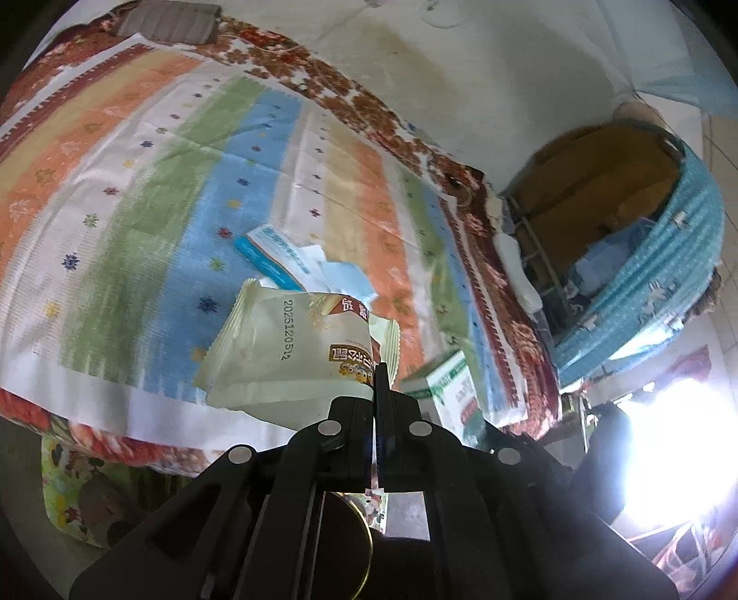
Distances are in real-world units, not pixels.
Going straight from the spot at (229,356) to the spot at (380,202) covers 616 mm.
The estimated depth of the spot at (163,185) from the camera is 292 mm.
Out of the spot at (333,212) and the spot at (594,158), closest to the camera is the spot at (333,212).
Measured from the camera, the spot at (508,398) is 647 mm away.
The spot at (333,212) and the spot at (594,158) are 1267 mm apart.
